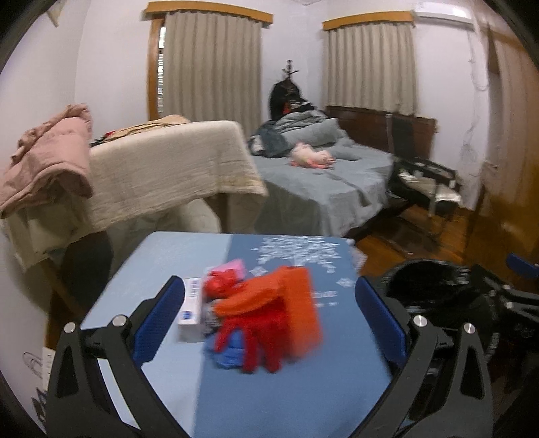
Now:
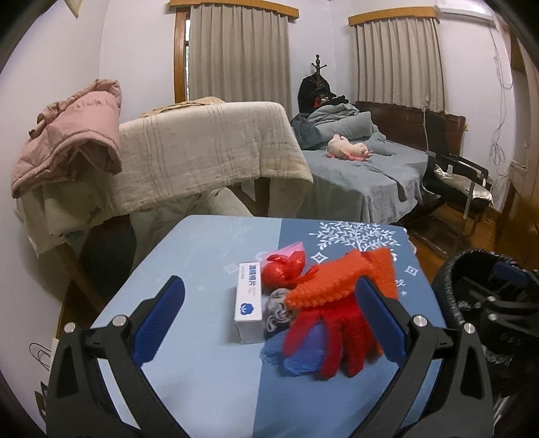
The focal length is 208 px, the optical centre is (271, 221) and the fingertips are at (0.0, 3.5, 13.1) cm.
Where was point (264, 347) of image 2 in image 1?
[203, 345]
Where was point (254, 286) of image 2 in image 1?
[195, 297]
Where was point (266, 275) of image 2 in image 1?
[207, 288]
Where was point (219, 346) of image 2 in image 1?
[169, 344]
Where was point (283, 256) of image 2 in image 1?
[220, 273]
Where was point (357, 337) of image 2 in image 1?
[271, 340]
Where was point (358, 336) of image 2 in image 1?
[272, 339]
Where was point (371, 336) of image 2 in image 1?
[284, 340]
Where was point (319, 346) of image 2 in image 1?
[239, 345]
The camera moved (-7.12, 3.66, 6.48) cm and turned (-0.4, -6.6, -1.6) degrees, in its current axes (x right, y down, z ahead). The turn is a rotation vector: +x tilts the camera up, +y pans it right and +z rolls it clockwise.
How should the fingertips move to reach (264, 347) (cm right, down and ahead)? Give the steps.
Same point in image 1: (203, 345)
Lens distortion: too large to triangulate
Estimated depth ≈ 22.5 cm
Right of the camera ≈ -0.8 cm
Down from the camera ≈ 15.7 cm
From the fingertips = (right, down, depth) - fingertips = (-0.8, 15.7, 22.5) - (0.0, 3.5, 13.1) = (-0.8, 12.2, 9.4) cm
Between the fingers? no
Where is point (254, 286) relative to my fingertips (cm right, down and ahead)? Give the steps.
Same point in image 1: (195, 297)
Lens distortion: too large to triangulate
Estimated depth ≈ 25.8 cm
Right of the camera ≈ -2.1 cm
Down from the camera ≈ 8.4 cm
From the fingertips = (right, down, depth) - fingertips = (-2.1, 8.4, 25.8) - (0.0, 3.5, 13.1) = (-2.1, 4.9, 12.7) cm
Between the fingers? no
